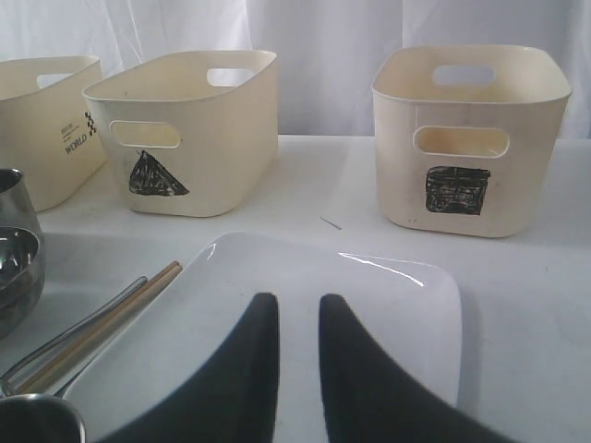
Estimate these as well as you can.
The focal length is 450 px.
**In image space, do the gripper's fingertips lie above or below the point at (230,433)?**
above

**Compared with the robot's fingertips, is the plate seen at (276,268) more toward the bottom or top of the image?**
top

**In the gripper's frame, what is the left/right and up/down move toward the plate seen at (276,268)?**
left: 1.6 centimeters, down: 14.5 centimeters

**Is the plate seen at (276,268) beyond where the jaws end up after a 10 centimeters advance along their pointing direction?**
yep

